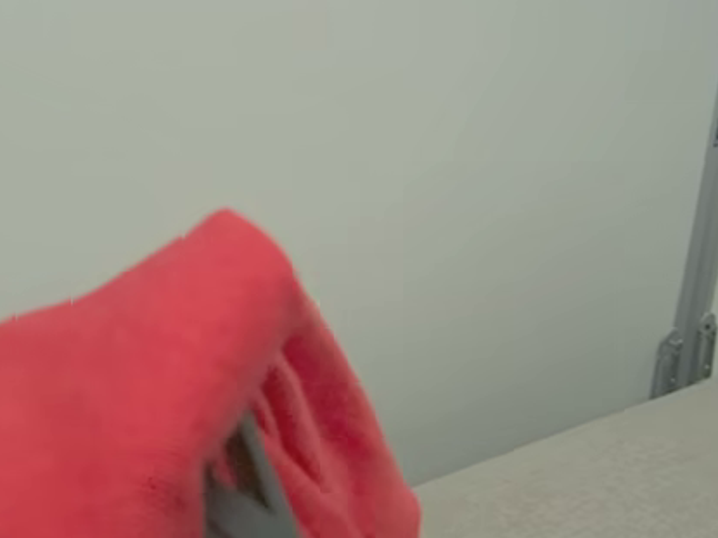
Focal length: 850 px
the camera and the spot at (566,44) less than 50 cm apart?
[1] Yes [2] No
2
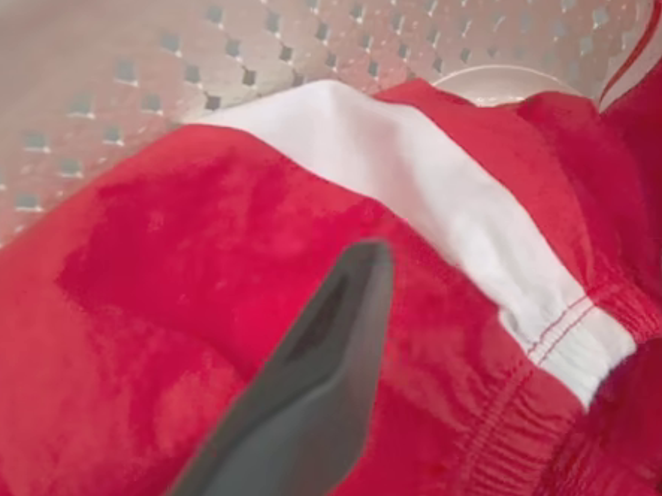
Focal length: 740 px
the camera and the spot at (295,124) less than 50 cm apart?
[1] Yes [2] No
1
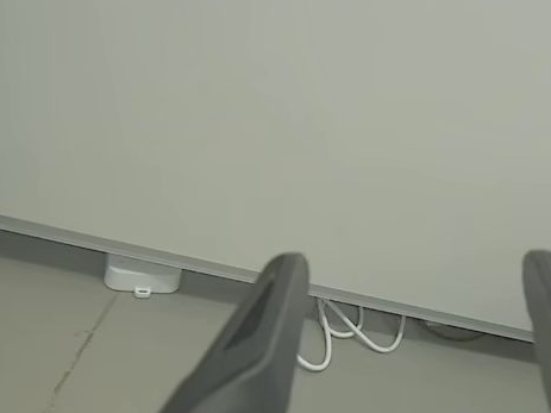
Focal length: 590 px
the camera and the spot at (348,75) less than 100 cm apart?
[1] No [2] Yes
2
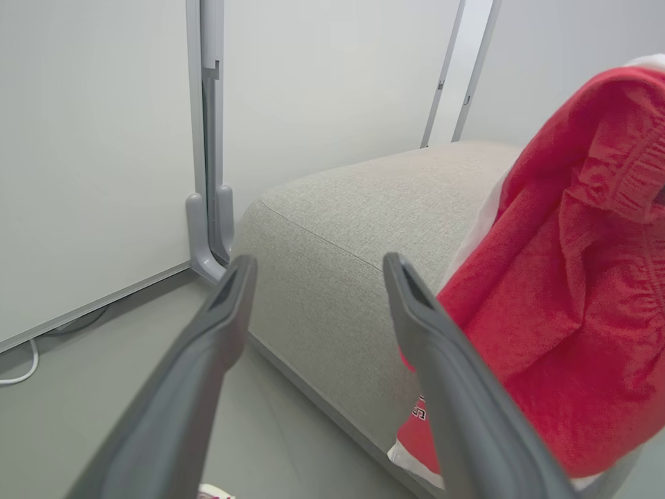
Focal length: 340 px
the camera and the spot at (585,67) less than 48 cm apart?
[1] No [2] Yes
1
